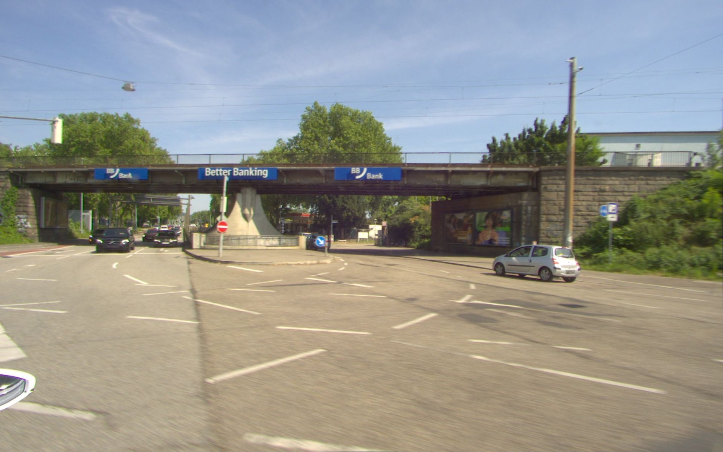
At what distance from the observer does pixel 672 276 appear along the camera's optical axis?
17437 millimetres

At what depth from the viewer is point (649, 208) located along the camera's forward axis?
73.6ft

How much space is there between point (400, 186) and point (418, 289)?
20.4 m

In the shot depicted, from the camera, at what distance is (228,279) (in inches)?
462

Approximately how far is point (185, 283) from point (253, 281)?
193 centimetres

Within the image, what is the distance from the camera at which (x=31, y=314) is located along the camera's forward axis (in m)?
6.65

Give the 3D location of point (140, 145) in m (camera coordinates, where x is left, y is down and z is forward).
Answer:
(35.31, -13.37, 58.94)

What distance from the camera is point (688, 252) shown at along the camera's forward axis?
18532 mm

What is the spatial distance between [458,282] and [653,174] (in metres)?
20.5

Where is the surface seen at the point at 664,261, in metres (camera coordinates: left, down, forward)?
(-15.08, 1.36, 18.43)

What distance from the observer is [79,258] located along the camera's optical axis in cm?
1862

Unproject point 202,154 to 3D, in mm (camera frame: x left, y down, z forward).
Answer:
(12894, -6126, 29967)

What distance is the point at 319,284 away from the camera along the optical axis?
431 inches

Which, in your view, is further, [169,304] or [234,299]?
[234,299]

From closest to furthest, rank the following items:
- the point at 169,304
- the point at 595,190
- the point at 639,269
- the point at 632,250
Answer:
the point at 169,304 < the point at 639,269 < the point at 632,250 < the point at 595,190

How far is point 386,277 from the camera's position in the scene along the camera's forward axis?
13297 millimetres

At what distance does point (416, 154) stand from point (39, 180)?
3400 centimetres

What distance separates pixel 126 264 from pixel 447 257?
20110 mm

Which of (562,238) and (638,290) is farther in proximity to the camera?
(562,238)

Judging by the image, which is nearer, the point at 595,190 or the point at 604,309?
the point at 604,309

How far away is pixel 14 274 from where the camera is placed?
1206 cm

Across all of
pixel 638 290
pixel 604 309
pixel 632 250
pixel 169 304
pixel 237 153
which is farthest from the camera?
pixel 237 153

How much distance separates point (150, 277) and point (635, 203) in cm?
2546
